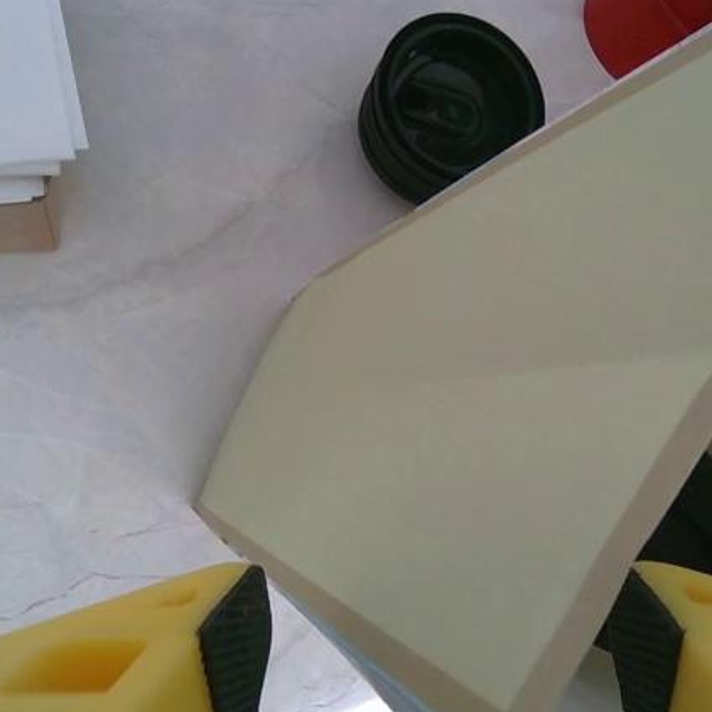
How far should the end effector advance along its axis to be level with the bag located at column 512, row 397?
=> 2.4 centimeters.
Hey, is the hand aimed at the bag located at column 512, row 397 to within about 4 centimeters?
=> Yes.
